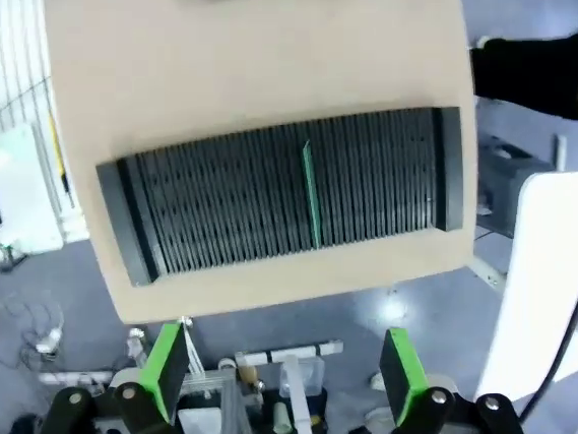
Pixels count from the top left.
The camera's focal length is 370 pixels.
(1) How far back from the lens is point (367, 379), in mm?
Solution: I'd estimate 1887 mm.
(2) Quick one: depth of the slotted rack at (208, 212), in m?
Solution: Depth: 0.472 m.
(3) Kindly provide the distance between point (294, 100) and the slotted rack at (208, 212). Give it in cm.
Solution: The distance is about 18.6 cm.
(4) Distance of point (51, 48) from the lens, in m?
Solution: That's 0.389 m.
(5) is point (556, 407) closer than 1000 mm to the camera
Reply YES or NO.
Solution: NO
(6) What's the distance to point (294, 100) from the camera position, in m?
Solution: About 0.462 m from the camera.
